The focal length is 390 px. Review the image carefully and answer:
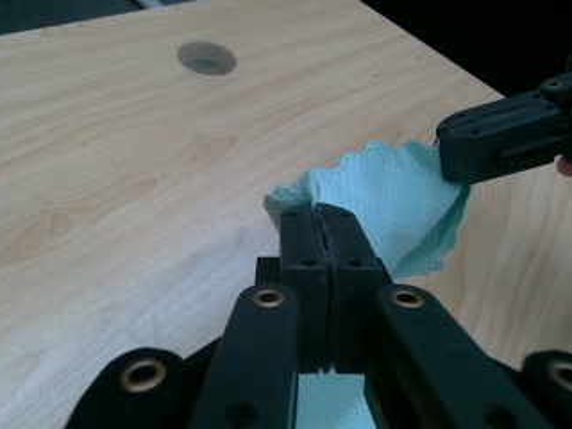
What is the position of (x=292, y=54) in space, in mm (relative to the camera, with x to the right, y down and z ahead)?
(6, -151, 365)

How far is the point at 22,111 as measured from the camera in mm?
244

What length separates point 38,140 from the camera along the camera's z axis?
0.767ft

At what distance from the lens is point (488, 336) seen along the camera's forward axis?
0.742 feet

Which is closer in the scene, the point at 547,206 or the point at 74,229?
the point at 74,229

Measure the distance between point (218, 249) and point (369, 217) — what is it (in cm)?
11.7

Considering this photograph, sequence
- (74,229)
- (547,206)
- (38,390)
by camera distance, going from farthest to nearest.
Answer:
(547,206), (74,229), (38,390)

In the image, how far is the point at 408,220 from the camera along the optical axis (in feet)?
0.452

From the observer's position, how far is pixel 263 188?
25.5cm

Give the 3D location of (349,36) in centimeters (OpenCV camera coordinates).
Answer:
(6.8, -19.0, 41.5)

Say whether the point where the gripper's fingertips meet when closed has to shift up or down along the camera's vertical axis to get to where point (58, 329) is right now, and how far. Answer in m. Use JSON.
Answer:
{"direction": "down", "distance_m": 0.045}

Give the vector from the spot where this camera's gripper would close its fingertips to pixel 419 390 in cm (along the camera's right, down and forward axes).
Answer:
(1.2, 1.7, -6.0)

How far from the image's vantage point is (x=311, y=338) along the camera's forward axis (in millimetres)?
76

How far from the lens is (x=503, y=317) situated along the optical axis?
0.780 ft

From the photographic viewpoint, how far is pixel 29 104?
0.249 metres

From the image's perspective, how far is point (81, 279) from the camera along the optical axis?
7.45 inches

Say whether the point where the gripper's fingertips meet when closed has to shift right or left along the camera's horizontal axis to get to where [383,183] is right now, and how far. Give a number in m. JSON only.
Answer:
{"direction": "right", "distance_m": 0.025}

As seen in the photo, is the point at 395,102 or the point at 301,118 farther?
the point at 395,102

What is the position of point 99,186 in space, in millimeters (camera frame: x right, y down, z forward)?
(-109, -16, 224)

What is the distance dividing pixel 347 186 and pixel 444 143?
0.190 feet

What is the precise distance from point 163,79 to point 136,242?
14.9cm

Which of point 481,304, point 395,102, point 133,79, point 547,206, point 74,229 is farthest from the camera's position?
point 395,102

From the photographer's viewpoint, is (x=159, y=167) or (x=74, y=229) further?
(x=159, y=167)

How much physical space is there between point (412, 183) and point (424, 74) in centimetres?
31.2

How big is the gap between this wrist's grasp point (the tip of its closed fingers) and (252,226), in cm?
12.3

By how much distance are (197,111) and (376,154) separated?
0.195 metres

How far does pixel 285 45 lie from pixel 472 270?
261mm
